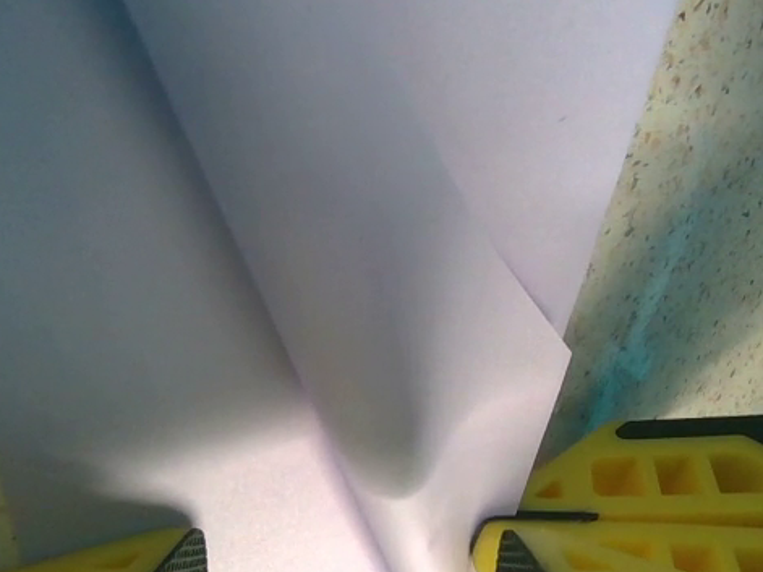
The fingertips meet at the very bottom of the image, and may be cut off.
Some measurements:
> lateral/vertical alignment correction for the paper at <146, 401>
left: 2.5 cm, up: 2.9 cm
